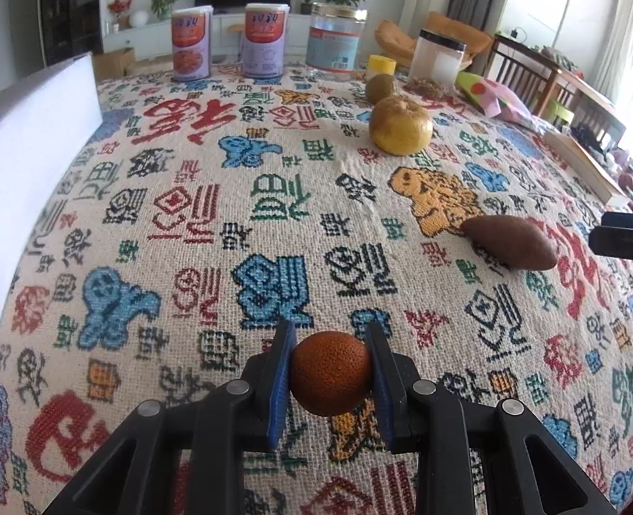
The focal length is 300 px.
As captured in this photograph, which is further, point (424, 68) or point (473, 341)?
point (424, 68)

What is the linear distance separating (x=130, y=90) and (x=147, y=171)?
0.275m

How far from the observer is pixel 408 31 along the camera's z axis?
2022 mm

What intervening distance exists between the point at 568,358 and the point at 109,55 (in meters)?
2.987

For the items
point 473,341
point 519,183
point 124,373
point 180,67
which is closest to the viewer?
point 124,373

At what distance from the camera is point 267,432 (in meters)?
0.065

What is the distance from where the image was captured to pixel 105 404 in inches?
4.42

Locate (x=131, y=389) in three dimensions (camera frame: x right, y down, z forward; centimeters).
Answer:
(-9.6, 6.8, 12.1)

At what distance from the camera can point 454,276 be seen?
0.192m

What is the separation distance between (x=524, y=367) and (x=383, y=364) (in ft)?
0.447

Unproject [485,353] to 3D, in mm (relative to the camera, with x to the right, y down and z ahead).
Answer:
(104, 60, 155)

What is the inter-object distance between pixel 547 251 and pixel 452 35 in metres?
2.424

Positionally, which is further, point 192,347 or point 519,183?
point 519,183

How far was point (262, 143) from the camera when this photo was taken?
0.877ft

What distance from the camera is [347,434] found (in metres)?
0.124

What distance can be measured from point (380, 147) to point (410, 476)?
0.905 feet

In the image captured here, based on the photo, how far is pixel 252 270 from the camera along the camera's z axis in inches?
7.01

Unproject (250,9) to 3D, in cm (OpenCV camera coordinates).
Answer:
(-9.7, -34.7, 30.5)

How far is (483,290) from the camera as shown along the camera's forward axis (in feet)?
0.617

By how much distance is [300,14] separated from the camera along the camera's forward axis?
2.014 metres

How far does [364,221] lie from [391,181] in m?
0.066

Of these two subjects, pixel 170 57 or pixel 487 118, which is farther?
pixel 170 57

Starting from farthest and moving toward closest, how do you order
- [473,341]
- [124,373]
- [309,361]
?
1. [473,341]
2. [124,373]
3. [309,361]
